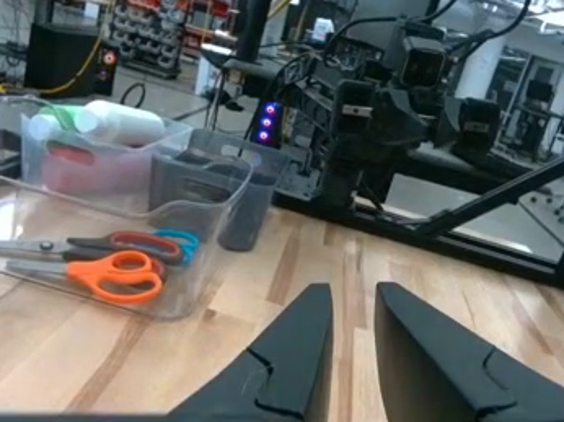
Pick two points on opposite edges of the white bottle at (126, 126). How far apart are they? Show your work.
Physical size ≈ 11.0 cm
Opposite edges: (75, 114), (164, 136)
Size in pixels = √((164 − 75)² + (136 − 114)²) = 92 px
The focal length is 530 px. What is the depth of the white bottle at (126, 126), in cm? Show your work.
Distance = focal length × physical size ÷ size in pixels = 530 × 11.0 ÷ 92 = 63.4 cm
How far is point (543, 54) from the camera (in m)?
3.887
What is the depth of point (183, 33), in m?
4.256
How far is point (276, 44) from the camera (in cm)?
122.8
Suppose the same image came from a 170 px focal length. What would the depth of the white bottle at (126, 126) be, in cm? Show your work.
Distance = focal length × physical size ÷ size in pixels = 170 × 11.0 ÷ 92 = 20.3 cm
